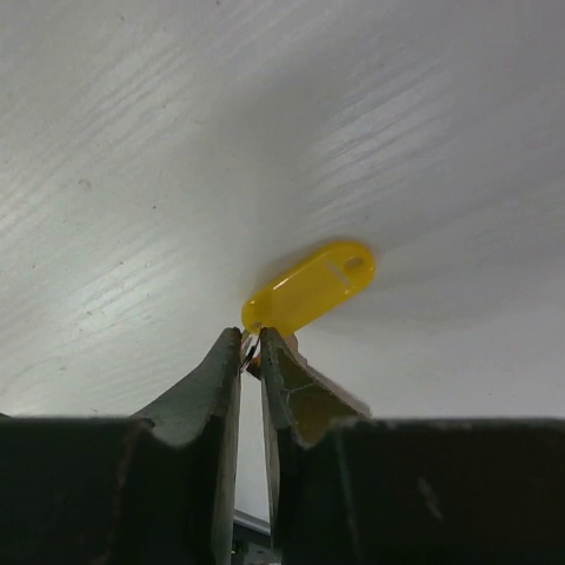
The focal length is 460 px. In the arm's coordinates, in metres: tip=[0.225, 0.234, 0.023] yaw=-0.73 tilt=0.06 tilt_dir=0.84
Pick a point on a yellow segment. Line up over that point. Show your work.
Yellow segment: at (339, 271)
Spot straight below the gripper: (250, 312)
Error right in the picture ≈ 0.027 m
Error up in the picture ≈ 0.019 m
Picture right, in the arm's axes = (cos(yaw), sin(yaw)) = (cos(-0.73), sin(-0.73)) = (0.745, -0.667)
Picture up, in the arm's axes = (-sin(yaw), cos(yaw)) = (0.667, 0.745)
Move = error right × picture right + error up × picture up = 0.027 × (0.745, -0.667) + 0.019 × (0.667, 0.745) = (0.033, -0.004) m
Goal = tip + move = (0.225, 0.234) + (0.033, -0.004) = (0.258, 0.230) m
Length of the move = √(0.033² + (-0.004)²) = 0.033 m
Already lined up (within 0.02 m)? 0.033 ≥ 0.02, so no
